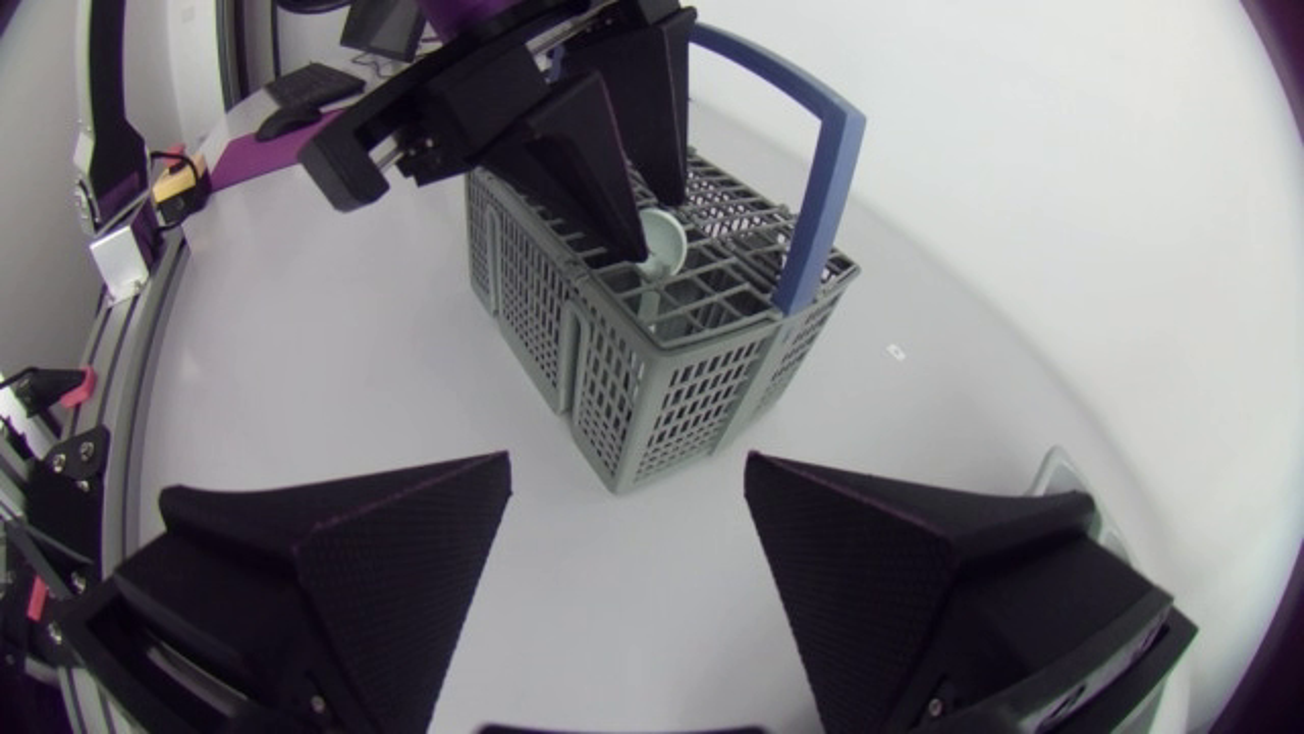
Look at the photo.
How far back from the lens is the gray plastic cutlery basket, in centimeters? about 16.9 centimeters
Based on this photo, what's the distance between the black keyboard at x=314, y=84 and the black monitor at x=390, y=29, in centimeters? about 20.0 centimeters
